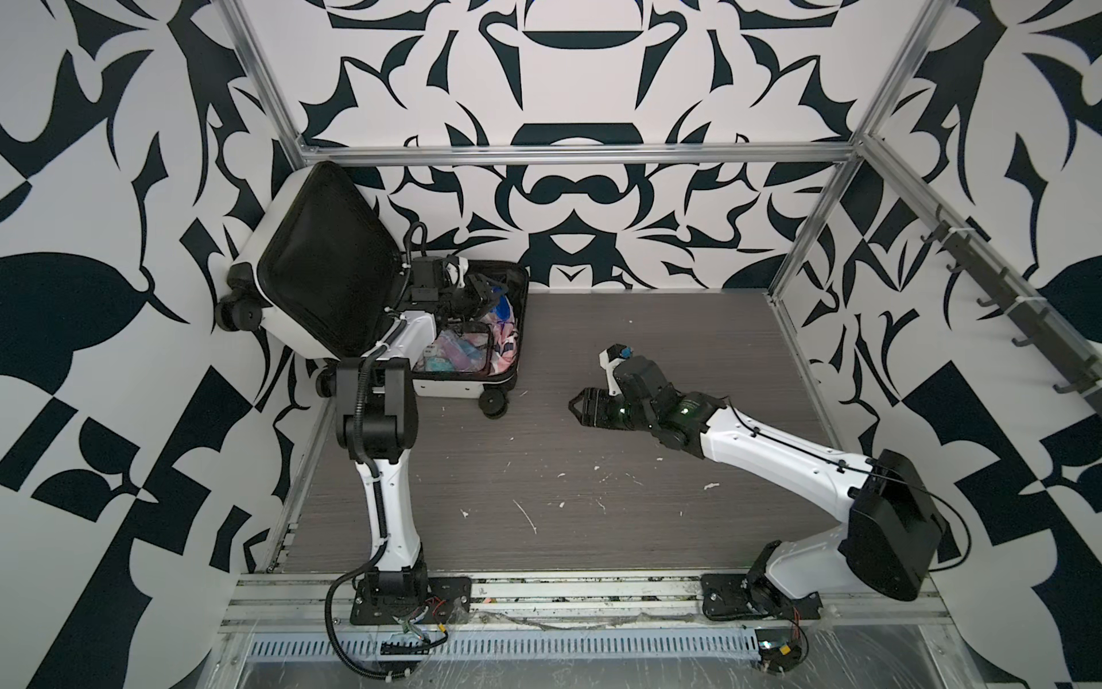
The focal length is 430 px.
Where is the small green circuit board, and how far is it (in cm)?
(779, 649), 71.5 cm
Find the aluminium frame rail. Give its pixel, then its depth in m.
(822, 152), 0.966 m
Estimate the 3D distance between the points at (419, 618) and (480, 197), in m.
0.878
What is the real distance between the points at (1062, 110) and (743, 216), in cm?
56.6
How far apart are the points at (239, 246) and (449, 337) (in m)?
0.435
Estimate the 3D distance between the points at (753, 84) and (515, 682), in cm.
116.0
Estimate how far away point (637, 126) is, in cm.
93.1
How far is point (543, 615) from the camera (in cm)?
74.4
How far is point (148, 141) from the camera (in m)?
0.622
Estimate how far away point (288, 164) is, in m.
0.952
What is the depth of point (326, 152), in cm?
95.5
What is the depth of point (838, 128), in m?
0.936
